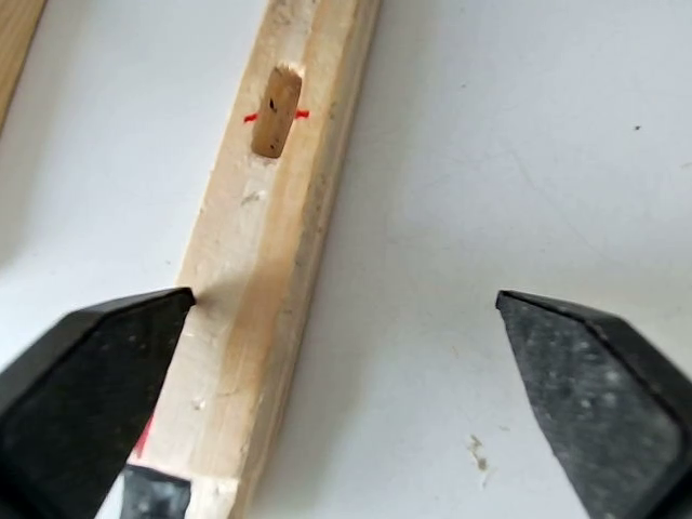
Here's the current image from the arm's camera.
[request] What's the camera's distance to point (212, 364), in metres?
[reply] 0.094 metres
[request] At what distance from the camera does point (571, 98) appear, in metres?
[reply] 0.119 metres
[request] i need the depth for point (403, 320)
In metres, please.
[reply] 0.113 metres
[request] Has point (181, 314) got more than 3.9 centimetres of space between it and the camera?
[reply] yes
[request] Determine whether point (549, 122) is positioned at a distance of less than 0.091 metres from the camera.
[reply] no
